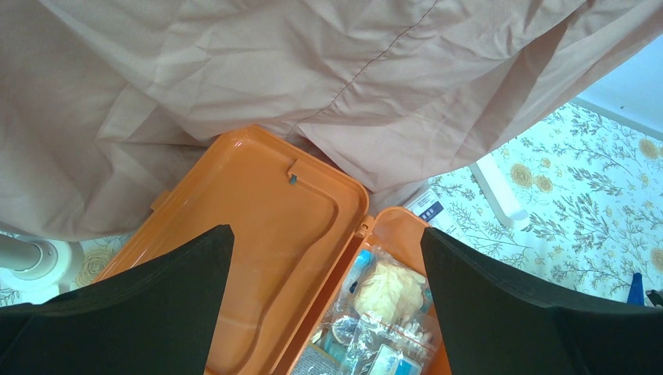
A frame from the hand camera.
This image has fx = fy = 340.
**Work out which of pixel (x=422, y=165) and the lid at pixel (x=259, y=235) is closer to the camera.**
lid at pixel (x=259, y=235)

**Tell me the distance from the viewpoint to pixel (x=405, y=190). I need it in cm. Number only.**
42.5

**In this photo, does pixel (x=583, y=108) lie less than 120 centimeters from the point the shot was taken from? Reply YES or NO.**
YES.

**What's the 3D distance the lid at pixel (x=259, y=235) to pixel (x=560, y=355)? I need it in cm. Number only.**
26.9

